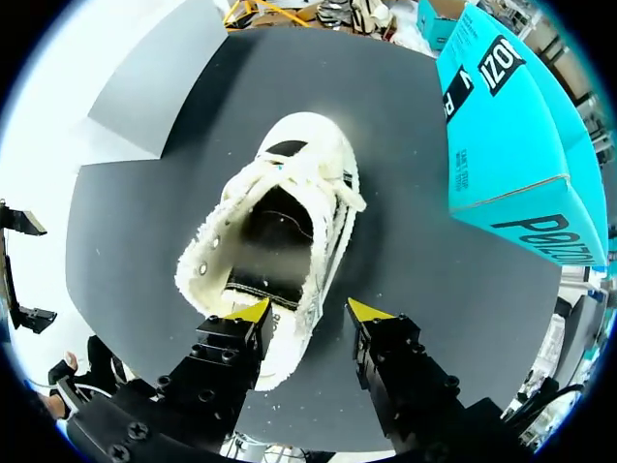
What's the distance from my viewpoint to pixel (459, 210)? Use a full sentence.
The camera's distance to pixel (459, 210) comes out to 16.9 cm.
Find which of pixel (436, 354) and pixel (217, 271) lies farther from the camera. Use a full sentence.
Out of pixel (436, 354) and pixel (217, 271), the one further from the camera is pixel (436, 354).
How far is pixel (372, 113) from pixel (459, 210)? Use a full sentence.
The straight-line distance between pixel (372, 113) and pixel (459, 210) is 14.8 cm.
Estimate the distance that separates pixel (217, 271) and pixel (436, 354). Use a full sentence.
The straight-line distance between pixel (217, 271) and pixel (436, 354) is 25.4 cm.
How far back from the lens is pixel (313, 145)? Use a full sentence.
From the lens, pixel (313, 145) is about 13.6 cm away.
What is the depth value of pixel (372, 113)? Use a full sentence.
By my estimate, pixel (372, 113) is 20.6 cm from the camera.
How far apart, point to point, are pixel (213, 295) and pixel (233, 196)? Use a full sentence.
Measured point to point, pixel (213, 295) and pixel (233, 196) are 6.7 cm apart.
